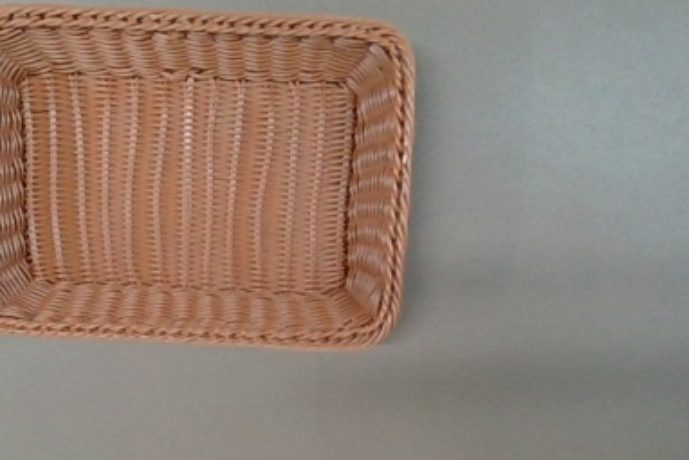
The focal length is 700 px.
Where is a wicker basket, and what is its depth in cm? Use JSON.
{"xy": [179, 175], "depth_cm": 58.7}
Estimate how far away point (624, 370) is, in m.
0.621
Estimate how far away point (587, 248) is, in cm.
60.0
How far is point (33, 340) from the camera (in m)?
0.618
